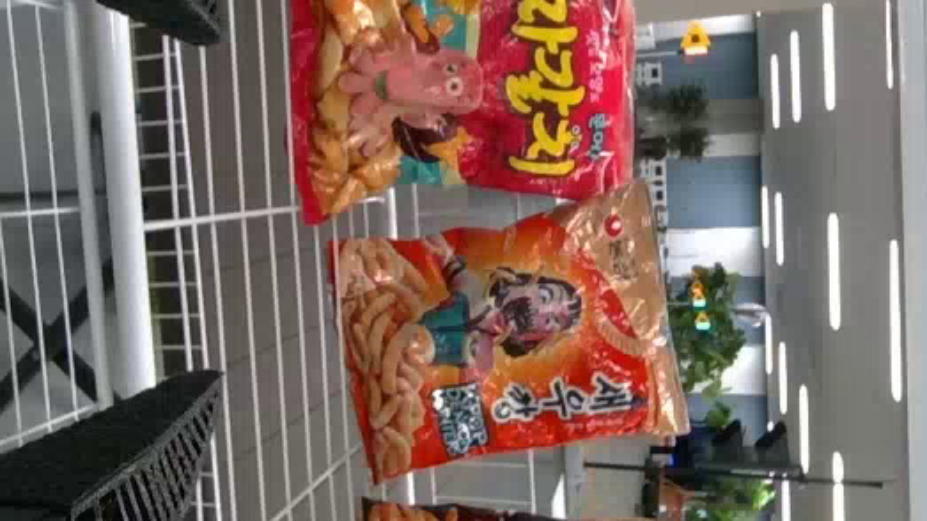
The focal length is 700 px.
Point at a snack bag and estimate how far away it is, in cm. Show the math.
Pixel: (518, 337)
Opposite edges: (347, 359), (665, 306)
Span in the image = √((665 − 347)² + (359 − 306)²) = 322 px
True span ≈ 20.6 cm
Depth = focal length × true span ÷ span in the image = 700 × 20.6 ÷ 322 = 44.8 cm
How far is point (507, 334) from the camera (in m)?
0.43
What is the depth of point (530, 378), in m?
0.44
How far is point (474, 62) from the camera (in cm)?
39.7
